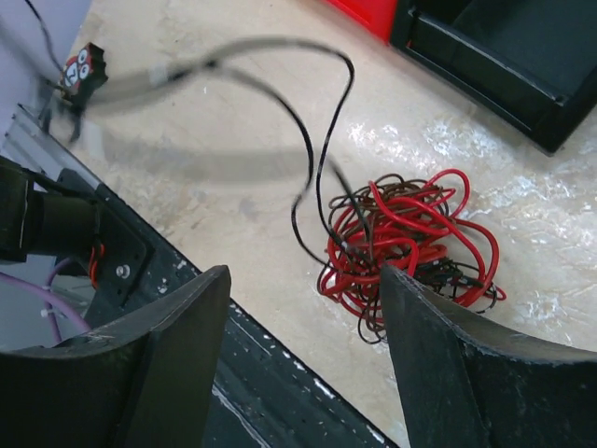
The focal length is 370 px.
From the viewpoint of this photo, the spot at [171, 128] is 371 mm away.
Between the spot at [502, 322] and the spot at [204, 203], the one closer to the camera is the spot at [502, 322].
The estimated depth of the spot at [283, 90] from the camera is 306 mm.
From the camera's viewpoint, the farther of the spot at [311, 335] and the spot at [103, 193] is the spot at [103, 193].
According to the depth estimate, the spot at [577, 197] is 197 mm from the camera.
